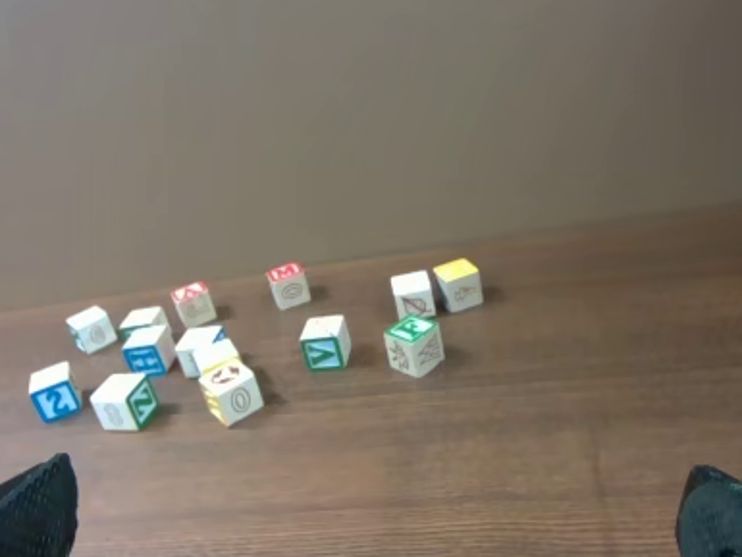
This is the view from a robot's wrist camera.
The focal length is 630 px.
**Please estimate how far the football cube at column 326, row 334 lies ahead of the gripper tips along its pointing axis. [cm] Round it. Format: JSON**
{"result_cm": 33}

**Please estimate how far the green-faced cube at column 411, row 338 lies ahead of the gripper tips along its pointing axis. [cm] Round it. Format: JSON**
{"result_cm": 30}

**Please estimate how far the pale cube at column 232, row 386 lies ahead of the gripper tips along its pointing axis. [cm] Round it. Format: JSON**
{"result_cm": 28}

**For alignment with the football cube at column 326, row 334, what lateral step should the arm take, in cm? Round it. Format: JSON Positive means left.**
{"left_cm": 4}

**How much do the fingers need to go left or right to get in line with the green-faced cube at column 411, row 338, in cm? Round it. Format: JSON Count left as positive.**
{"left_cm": -2}

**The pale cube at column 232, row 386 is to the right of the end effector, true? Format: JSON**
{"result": false}

